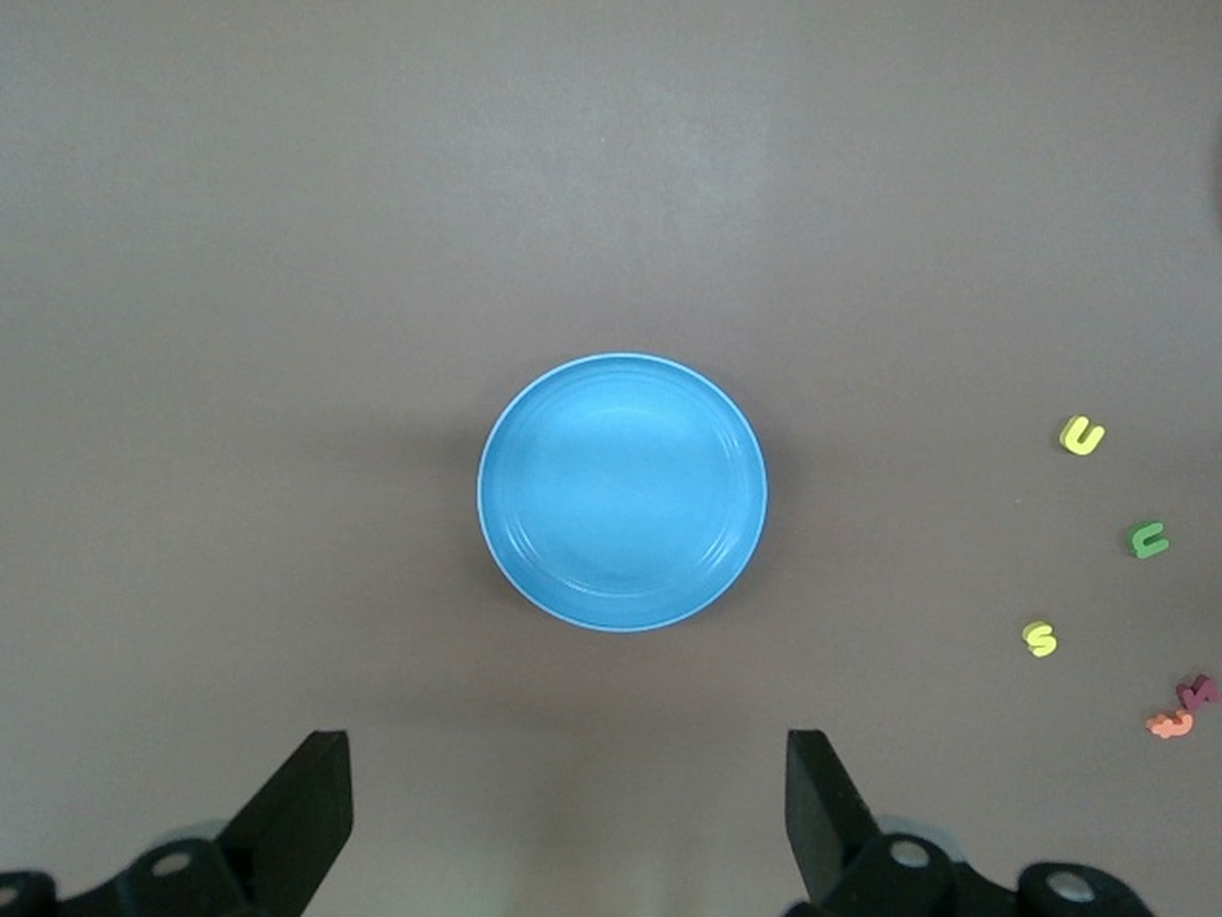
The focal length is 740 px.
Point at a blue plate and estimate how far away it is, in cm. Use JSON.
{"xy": [621, 469], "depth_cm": 51.9}
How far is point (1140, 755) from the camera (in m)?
0.58
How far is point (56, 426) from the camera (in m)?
0.51
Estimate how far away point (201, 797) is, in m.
0.58
